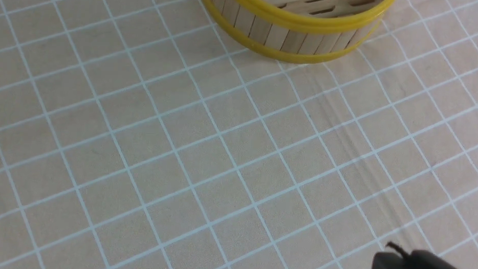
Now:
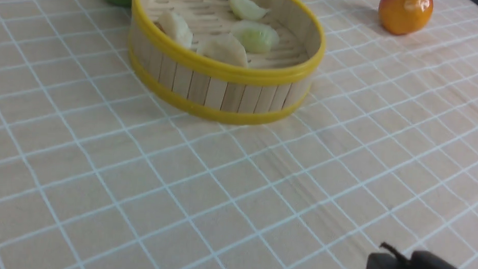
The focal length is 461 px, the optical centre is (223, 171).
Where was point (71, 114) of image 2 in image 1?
[138, 50]
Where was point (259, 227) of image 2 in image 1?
[298, 180]
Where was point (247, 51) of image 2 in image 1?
out of view
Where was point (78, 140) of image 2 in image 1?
[143, 81]
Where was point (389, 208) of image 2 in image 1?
[431, 164]
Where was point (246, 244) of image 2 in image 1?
[284, 196]
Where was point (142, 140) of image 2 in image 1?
[202, 82]
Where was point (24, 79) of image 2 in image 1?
[95, 8]
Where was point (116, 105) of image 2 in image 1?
[181, 39]
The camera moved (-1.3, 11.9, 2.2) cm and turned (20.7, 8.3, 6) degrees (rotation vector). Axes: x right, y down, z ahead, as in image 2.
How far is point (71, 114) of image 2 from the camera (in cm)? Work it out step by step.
Match in image 1: (138, 50)
Lens distortion: small
Without the rotation = (138, 50) rotated by (-20.7, -8.3, -6) degrees = (65, 231)
Disparity in y = 231 − 114 = 117 px
Pixels from centre = 231 − 171 = 60 px
Depth = (focal length × move down − pixels from centre × move ahead) / disparity = (461 × 11.9 − 60 × 2.2) / 117 = (5485.9 − 132) / 117 = 5353.9 / 117 = 45.8 cm
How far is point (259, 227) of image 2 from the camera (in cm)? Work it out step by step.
Match in image 1: (298, 180)
Lens distortion: small
Without the rotation = (298, 180) rotated by (-20.7, -8.3, -6) degrees = (243, 349)
Disparity in y = 349 − 227 = 122 px
Pixels from centre = 349 − 171 = 178 px
Depth = (focal length × move down − pixels from centre × move ahead) / disparity = (461 × 11.9 − 178 × 2.2) / 122 = (5485.9 − 391.6) / 122 = 5094.3 / 122 = 41.8 cm
